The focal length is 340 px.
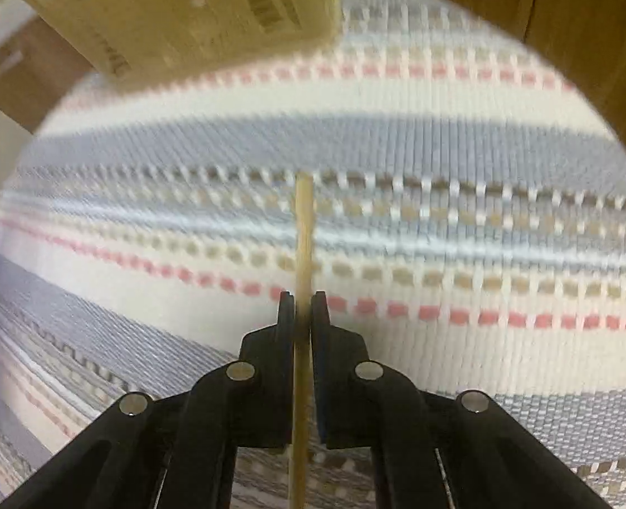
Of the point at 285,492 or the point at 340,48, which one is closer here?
the point at 285,492

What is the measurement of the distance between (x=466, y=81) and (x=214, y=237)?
156 mm

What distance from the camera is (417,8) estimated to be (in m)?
0.173

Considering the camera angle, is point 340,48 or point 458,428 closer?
point 458,428

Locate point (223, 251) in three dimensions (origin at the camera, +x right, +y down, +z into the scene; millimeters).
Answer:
(-44, -1, 165)

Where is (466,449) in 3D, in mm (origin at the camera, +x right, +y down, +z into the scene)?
(33, 42, 59)

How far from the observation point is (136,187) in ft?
0.631

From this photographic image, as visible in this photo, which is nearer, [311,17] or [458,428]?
[458,428]

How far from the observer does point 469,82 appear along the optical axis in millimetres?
152

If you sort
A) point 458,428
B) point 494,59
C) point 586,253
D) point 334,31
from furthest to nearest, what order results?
point 334,31 > point 494,59 > point 586,253 > point 458,428

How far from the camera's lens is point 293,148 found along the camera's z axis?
169 mm

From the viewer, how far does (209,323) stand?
15.7 centimetres

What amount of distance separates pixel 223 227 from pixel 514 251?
138mm

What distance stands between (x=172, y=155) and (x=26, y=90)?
23.04 inches

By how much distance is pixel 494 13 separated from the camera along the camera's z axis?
26.4cm

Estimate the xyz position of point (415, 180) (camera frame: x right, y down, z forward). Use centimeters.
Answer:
(4.7, -3.3, 14.8)

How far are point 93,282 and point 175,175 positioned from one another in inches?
3.42

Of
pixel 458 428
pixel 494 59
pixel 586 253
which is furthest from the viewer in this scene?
pixel 494 59

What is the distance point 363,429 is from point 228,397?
32 mm

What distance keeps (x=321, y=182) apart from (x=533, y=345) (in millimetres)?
122

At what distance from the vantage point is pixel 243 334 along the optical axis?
0.498 ft

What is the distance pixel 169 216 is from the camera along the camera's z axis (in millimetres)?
179

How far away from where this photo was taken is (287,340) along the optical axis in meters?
0.095
